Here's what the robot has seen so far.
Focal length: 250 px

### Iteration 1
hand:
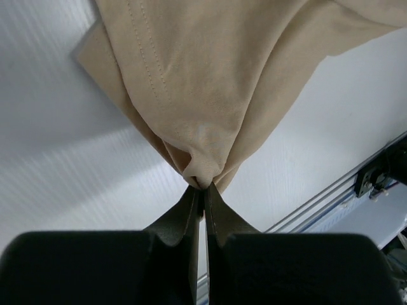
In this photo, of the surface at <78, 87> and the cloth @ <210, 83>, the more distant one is the cloth @ <210, 83>.
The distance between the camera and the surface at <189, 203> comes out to 104 millimeters.
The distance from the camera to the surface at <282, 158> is 283 millimeters.

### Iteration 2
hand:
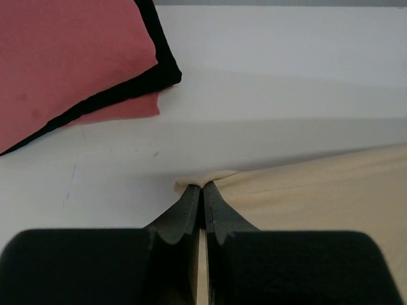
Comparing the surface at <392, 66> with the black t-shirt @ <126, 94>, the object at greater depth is the surface at <392, 66>.
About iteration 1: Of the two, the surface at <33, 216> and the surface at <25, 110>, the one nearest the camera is the surface at <25, 110>.
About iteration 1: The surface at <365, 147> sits 385 millimeters from the camera.

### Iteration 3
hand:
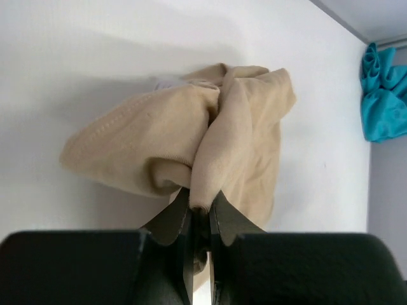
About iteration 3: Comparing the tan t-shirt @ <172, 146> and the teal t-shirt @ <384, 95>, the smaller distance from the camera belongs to the tan t-shirt.
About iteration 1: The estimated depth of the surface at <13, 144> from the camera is 140 millimeters.
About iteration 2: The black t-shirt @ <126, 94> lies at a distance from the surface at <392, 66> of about 432 millimeters.
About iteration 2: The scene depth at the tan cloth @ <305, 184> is 351 millimeters.
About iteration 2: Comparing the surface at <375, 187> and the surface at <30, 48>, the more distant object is the surface at <375, 187>.
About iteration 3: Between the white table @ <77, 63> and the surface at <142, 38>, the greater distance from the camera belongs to the surface at <142, 38>.
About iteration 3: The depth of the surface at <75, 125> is 184 millimeters.
